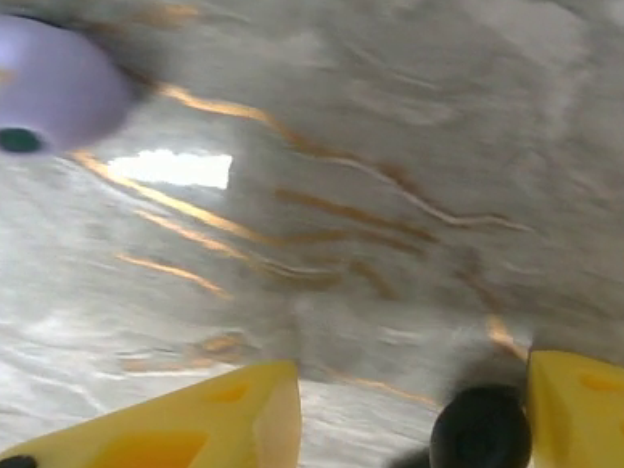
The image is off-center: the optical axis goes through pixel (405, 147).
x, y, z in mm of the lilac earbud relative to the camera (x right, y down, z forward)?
(-38, -6, 70)
